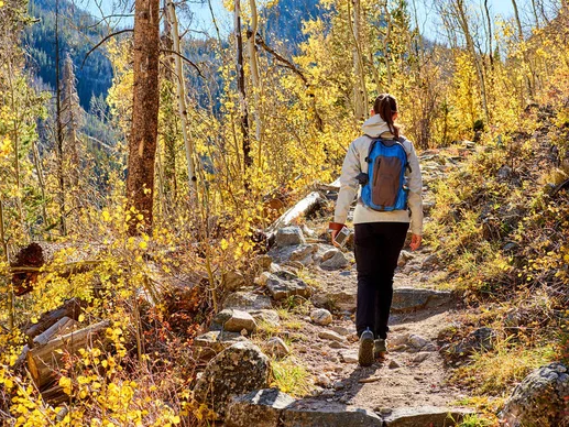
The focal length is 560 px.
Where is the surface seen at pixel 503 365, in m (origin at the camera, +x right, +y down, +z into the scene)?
(1.44, 1.01, 3.71)

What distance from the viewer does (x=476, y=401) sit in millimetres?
3459

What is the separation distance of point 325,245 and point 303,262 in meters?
0.69

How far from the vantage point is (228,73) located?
38.7ft

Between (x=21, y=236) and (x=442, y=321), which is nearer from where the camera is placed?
(x=442, y=321)

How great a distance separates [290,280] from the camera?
6.32 m

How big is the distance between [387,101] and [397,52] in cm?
1892

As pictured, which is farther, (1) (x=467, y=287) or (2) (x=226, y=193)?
(2) (x=226, y=193)

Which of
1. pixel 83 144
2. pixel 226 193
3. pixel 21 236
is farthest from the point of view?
pixel 83 144

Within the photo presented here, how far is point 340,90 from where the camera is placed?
72.5 ft

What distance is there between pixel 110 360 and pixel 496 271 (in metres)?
3.71

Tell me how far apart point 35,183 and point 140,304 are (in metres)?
17.1

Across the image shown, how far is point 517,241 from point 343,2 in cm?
1303

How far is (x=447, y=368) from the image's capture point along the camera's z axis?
430cm

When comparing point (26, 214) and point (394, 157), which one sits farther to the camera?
point (26, 214)

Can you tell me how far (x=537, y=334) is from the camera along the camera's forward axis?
13.4ft

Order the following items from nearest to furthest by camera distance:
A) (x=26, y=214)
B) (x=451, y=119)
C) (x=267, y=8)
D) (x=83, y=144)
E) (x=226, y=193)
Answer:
(x=226, y=193)
(x=267, y=8)
(x=26, y=214)
(x=451, y=119)
(x=83, y=144)

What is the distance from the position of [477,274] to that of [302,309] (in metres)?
1.82

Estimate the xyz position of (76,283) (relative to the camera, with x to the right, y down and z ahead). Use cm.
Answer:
(-211, 71, 570)

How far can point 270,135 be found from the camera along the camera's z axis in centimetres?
1088

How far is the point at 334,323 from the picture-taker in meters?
5.75

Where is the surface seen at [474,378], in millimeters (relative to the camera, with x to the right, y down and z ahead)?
(1299, 1122, 3838)

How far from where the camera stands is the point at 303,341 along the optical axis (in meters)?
5.09
